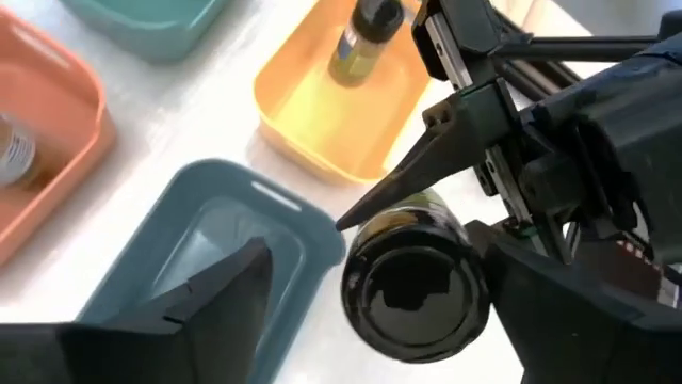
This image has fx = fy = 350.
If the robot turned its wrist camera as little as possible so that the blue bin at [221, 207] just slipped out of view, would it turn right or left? right
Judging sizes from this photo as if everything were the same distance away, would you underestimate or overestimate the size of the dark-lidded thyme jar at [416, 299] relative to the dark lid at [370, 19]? overestimate
